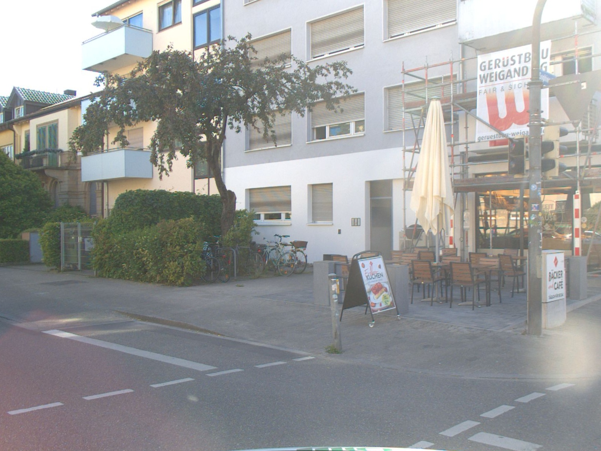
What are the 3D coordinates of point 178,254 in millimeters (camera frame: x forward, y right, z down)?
(15490, -3095, 697)

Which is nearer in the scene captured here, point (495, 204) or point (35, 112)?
point (495, 204)

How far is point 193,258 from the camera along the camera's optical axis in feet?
51.3

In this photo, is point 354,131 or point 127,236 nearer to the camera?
point 127,236

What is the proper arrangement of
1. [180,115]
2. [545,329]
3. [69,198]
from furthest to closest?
1. [69,198]
2. [180,115]
3. [545,329]

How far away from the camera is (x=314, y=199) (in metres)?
22.2

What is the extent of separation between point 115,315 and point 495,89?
9.93 metres

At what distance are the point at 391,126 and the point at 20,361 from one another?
47.9ft

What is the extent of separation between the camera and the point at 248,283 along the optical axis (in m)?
16.0

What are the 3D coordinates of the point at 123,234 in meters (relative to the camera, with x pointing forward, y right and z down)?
(17.61, -5.10, 0.25)

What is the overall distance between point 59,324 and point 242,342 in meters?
3.75

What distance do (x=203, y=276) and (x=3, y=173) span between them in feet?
59.6

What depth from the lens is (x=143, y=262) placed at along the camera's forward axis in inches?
650

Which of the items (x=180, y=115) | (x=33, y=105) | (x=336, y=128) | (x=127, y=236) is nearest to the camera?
(x=180, y=115)

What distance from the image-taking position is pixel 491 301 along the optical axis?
37.8 ft

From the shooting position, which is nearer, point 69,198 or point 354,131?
point 354,131

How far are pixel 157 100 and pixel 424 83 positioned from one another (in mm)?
8555

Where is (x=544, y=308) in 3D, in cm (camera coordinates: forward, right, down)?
(909, 369, 120)

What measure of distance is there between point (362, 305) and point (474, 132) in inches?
302

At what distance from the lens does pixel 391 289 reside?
33.9 feet

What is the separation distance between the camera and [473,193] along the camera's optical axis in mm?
17530

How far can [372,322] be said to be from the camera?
988 cm

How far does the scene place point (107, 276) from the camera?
17.9 meters
